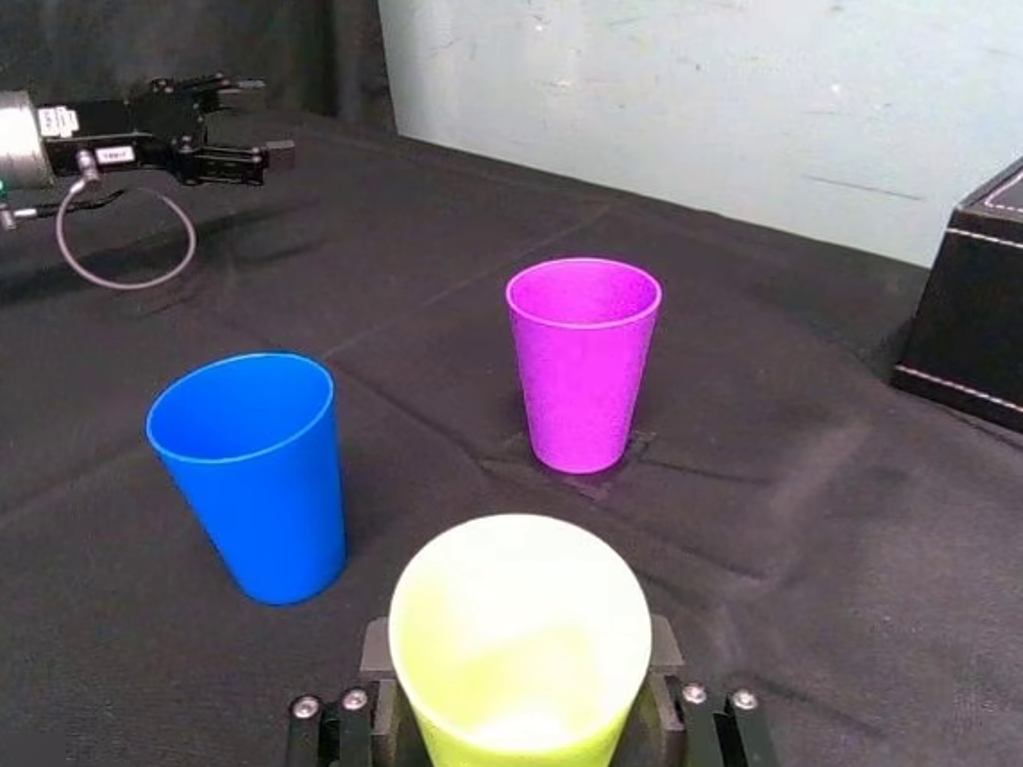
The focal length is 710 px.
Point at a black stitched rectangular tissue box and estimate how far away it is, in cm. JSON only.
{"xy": [970, 356], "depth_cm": 32.9}
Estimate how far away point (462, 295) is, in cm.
47.3
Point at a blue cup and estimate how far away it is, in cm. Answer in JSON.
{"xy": [242, 431], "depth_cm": 27.6}
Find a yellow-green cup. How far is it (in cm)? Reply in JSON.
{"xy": [521, 619], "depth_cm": 18.5}
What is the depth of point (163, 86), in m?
0.477
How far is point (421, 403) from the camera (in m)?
0.376
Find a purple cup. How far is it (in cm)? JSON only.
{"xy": [583, 311], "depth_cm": 32.9}
